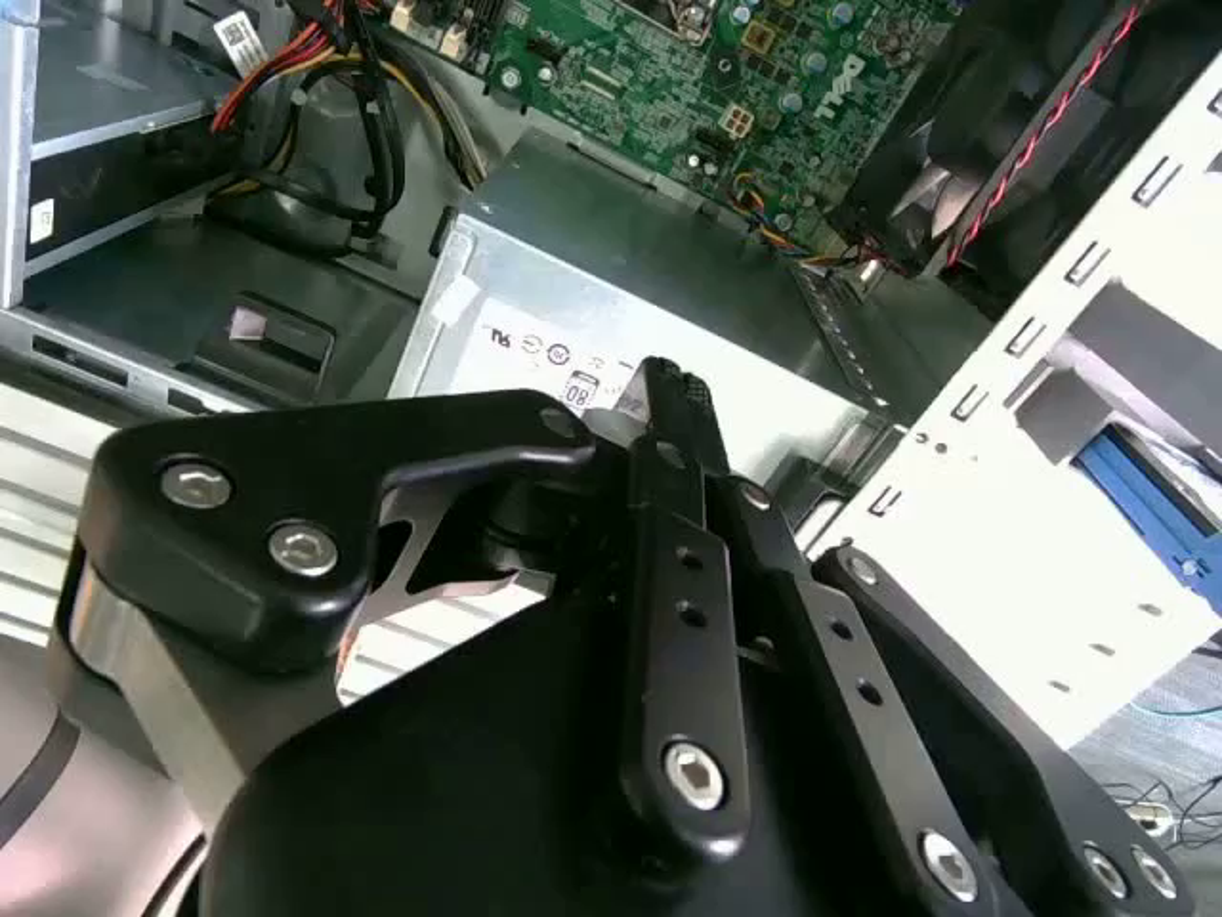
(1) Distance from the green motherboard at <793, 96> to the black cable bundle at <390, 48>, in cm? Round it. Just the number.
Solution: 16
